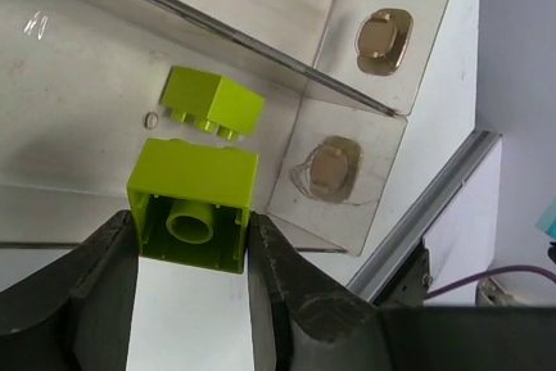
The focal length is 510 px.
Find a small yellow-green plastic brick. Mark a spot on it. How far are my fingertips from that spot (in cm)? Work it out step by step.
Where the fingertips would meet: at (193, 224), depth ≈ 14.9 cm
Small yellow-green plastic brick: at (204, 99), depth ≈ 21.5 cm
Ahead = object depth - fingertip depth = 21.5 - 14.9 = 6.6 cm
Right of the fingertips ≈ 0.3 cm
Down from the fingertips ≈ -4.6 cm
Distance = √(ahead² + right² + down²) = √(6.6² + 0.3² + (-4.6)²) = 8.1 cm
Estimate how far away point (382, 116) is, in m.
0.273
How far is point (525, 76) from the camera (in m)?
0.527
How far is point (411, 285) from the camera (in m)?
0.505
